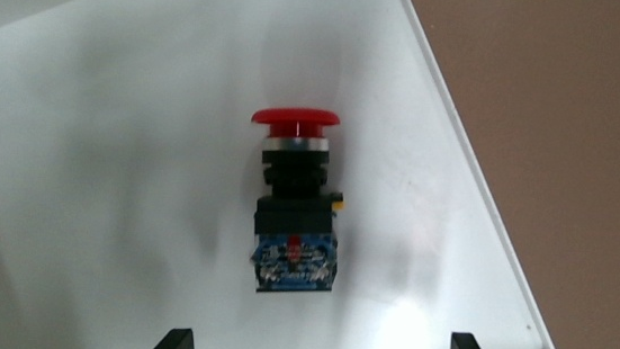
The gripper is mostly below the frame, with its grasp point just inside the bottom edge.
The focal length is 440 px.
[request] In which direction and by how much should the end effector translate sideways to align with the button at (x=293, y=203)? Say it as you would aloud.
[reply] fifteen millimetres to the left
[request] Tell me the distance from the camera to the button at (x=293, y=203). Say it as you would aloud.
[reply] one hundred eighty-four millimetres
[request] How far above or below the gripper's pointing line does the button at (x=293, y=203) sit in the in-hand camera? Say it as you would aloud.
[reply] forty-nine millimetres up
